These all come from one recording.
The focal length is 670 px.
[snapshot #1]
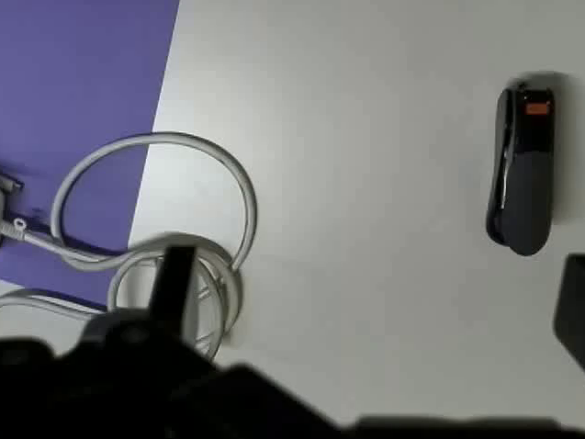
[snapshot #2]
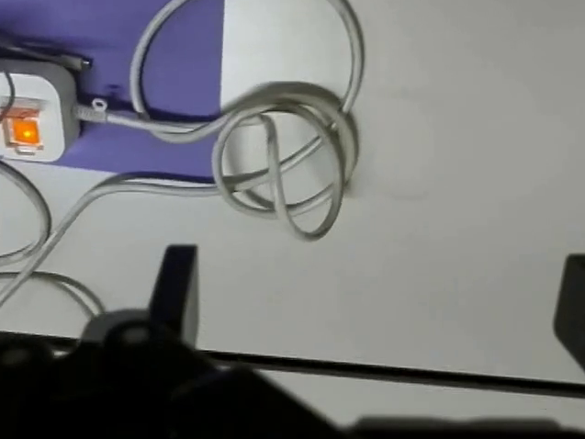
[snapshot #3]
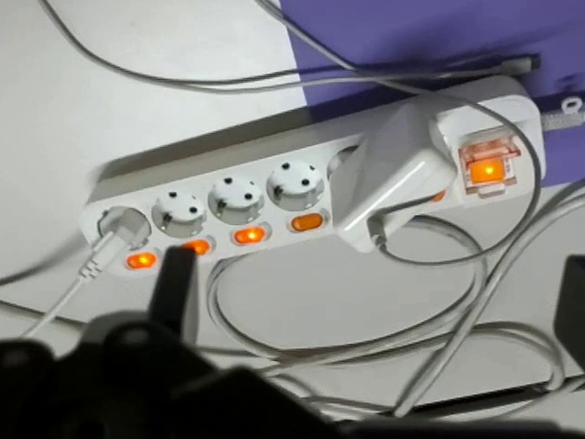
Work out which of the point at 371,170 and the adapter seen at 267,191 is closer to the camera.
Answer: point at 371,170
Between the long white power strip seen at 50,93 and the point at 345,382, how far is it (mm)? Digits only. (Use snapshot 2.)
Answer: 400
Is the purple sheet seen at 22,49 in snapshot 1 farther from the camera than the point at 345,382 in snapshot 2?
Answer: No.
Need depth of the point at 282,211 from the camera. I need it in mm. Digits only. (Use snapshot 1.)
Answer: 594
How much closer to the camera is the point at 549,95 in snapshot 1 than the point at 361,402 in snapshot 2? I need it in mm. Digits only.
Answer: 191
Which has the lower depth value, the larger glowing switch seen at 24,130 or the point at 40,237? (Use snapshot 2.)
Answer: larger glowing switch seen at 24,130
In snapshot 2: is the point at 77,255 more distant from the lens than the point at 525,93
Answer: Yes.
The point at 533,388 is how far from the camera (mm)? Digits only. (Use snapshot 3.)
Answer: 607
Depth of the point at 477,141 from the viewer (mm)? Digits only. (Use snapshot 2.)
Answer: 551
